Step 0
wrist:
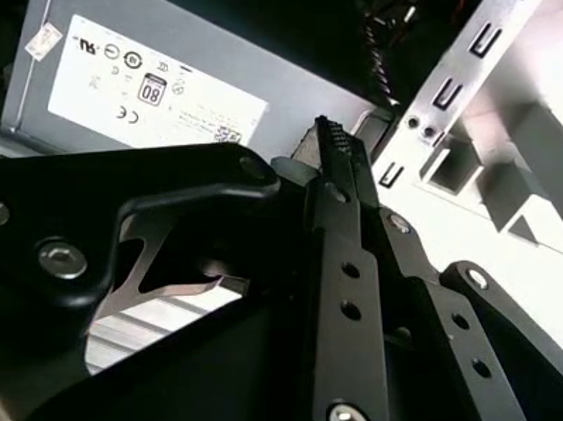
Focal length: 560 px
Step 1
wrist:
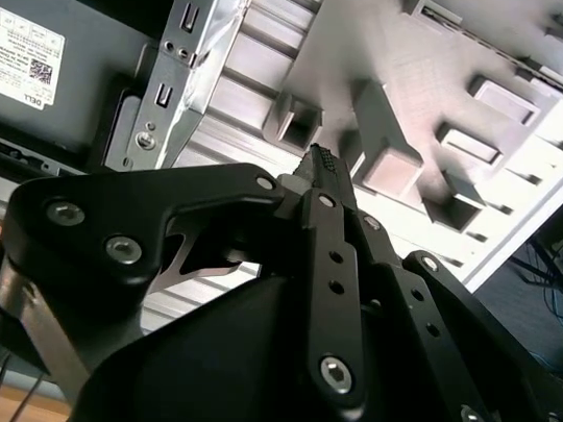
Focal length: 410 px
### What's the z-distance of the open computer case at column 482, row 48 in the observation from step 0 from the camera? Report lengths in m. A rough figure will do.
0.18

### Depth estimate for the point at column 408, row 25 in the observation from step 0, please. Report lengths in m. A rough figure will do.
0.26

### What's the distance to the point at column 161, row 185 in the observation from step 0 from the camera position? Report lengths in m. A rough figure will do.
0.10

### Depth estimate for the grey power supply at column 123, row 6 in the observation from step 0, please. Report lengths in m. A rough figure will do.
0.20

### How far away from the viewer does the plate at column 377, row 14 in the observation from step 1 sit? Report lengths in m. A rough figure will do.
0.31

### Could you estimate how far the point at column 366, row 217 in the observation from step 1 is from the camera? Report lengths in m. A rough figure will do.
0.13

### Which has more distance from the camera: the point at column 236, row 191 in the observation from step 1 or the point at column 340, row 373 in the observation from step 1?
point at column 236, row 191 in the observation from step 1

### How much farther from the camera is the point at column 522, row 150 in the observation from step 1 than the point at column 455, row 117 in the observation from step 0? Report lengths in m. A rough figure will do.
0.18

